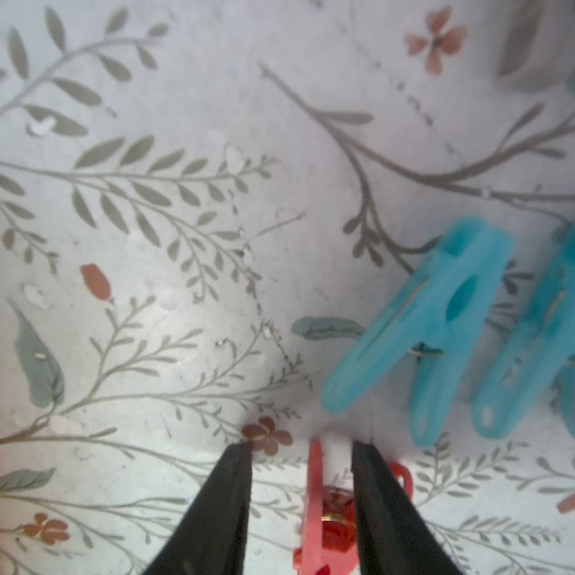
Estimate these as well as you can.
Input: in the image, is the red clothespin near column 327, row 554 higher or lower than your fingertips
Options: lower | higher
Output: lower
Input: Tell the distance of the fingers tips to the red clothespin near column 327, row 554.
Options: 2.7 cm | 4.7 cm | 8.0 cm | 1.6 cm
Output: 2.7 cm
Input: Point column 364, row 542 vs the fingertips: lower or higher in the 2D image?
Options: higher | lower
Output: lower
